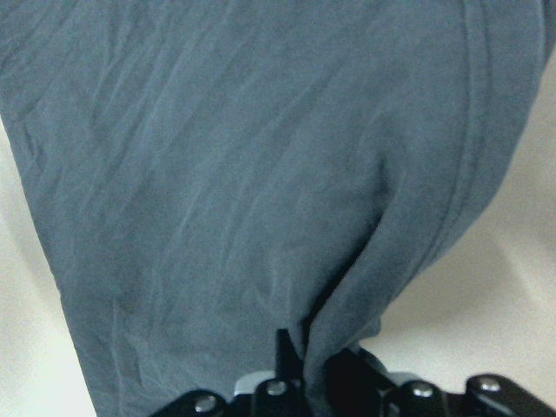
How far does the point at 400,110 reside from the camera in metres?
0.16

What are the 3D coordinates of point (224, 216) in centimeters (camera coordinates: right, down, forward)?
(-3.0, 0.5, 22.5)

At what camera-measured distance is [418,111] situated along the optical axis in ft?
0.49

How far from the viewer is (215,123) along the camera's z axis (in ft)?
0.74

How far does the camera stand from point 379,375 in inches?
4.65

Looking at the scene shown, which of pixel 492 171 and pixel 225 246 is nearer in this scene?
pixel 492 171

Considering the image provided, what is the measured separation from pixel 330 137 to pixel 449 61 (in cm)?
5.6

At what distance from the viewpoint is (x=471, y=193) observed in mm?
147

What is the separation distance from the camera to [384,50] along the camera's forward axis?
166mm

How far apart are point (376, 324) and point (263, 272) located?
0.06 metres

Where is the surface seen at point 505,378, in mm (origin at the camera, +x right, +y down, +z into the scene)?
(61, 46, 109)

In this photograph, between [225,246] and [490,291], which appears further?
[225,246]

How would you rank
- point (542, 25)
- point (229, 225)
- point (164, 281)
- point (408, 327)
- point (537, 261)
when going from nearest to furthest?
point (542, 25) < point (537, 261) < point (408, 327) < point (229, 225) < point (164, 281)

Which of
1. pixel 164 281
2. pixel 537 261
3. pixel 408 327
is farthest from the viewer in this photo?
pixel 164 281

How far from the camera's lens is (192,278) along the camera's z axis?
23.8 centimetres

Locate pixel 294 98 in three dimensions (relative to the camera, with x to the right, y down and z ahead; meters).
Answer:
(0.008, -0.053, 0.197)

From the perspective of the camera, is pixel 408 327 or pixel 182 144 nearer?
pixel 408 327

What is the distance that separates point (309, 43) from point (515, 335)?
15.9 cm

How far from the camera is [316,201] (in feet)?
0.59

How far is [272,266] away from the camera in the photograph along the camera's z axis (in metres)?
0.19

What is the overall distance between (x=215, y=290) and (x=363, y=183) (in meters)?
0.11

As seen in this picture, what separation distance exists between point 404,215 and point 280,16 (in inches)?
4.92

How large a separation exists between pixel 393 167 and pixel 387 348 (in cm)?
9.0
